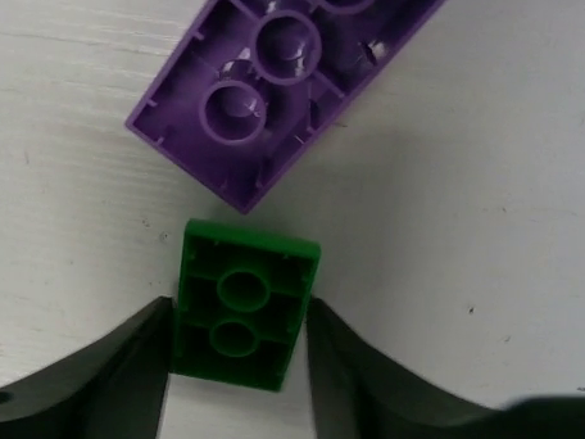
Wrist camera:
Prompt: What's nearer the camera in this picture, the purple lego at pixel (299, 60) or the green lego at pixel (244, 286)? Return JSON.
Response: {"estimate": "purple lego"}

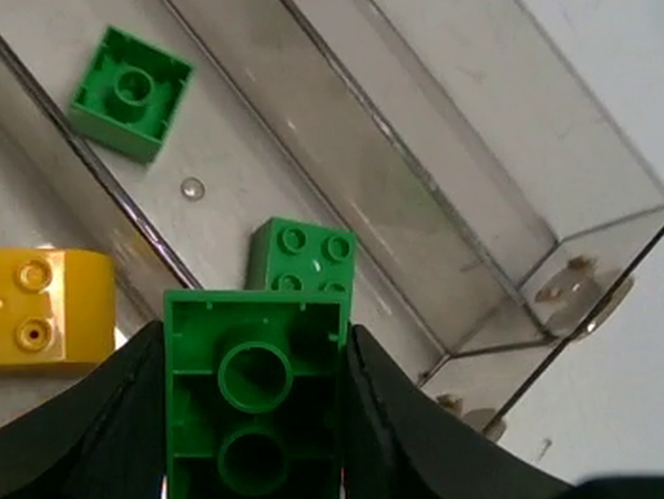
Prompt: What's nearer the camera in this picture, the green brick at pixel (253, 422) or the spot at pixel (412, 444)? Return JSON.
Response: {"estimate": "spot at pixel (412, 444)"}

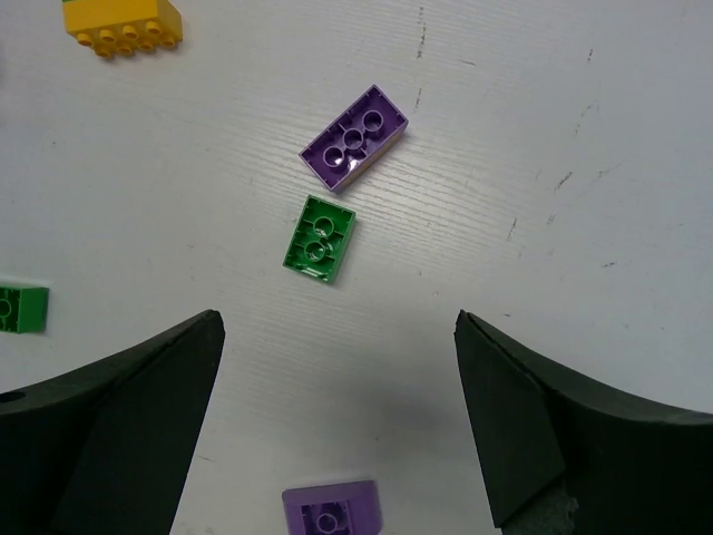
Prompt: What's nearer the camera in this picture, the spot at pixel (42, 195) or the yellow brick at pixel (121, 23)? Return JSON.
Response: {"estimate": "yellow brick at pixel (121, 23)"}

